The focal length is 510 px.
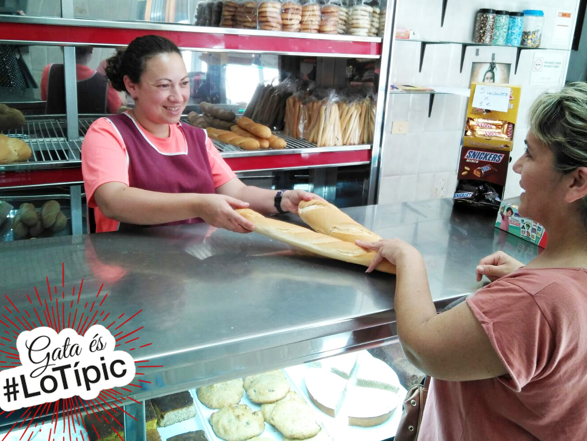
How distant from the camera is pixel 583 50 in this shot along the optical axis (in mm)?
4047

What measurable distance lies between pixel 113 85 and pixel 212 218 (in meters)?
0.87

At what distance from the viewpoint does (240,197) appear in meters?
1.98

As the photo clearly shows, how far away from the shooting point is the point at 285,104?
10.2ft

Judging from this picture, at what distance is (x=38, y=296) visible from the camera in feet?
3.51

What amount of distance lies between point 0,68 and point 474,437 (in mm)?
2385

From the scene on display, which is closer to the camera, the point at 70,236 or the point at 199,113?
the point at 70,236

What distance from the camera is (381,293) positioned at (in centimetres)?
118

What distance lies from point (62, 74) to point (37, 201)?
0.62m

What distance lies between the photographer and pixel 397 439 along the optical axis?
125 cm

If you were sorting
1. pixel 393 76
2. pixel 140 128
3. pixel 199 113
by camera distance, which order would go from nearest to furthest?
pixel 140 128 < pixel 199 113 < pixel 393 76

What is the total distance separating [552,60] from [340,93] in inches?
83.2

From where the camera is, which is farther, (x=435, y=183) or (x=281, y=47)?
(x=435, y=183)

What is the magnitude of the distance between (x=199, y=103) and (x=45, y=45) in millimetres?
928

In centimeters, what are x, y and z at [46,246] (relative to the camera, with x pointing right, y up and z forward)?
(-67, -7, 140)

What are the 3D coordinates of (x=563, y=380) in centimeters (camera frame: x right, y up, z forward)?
(44, -26, 82)

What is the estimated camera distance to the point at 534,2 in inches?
150

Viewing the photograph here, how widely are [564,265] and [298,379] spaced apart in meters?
0.90

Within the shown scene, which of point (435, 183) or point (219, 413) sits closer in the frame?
point (219, 413)

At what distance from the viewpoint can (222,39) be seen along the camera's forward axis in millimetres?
2361

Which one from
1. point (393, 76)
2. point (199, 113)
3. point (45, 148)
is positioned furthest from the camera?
point (393, 76)

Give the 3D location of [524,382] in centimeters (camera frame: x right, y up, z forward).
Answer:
(37, -26, 80)

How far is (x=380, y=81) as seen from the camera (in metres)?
2.85
